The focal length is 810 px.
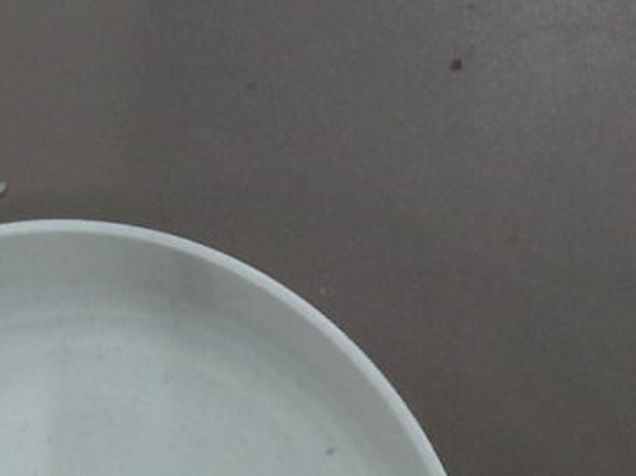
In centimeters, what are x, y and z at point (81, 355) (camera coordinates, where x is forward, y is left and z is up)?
(20.9, 6.0, -3.0)

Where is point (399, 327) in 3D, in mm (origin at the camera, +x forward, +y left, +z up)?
(204, -20, -23)

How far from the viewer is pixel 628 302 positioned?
19.7 cm

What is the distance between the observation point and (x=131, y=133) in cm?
22.5

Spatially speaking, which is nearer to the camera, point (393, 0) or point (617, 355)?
point (617, 355)

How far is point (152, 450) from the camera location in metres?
0.203

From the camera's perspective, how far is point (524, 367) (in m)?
0.198

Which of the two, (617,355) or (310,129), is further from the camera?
(310,129)

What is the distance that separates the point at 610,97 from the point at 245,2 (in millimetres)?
100

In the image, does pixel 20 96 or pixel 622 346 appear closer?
pixel 622 346

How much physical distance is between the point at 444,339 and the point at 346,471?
0.041 meters

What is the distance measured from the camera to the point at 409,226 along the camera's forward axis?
209mm

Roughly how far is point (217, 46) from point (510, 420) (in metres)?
0.125

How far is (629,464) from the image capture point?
7.46 inches

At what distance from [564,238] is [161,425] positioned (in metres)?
0.112

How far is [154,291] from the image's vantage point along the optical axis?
0.202 m

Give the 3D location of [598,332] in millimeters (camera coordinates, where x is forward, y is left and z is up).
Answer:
(197, -69, -23)

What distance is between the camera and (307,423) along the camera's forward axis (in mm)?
195

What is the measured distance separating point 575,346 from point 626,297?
0.058 ft

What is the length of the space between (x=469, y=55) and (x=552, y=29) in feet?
0.073

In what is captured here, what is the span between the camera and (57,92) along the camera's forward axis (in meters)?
0.231
